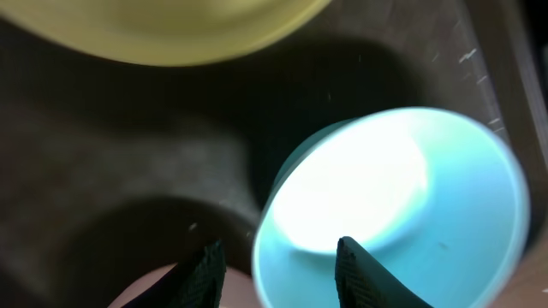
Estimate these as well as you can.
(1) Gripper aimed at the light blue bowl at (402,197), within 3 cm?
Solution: No
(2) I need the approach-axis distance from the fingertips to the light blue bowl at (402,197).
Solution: Something like 5.6 cm.
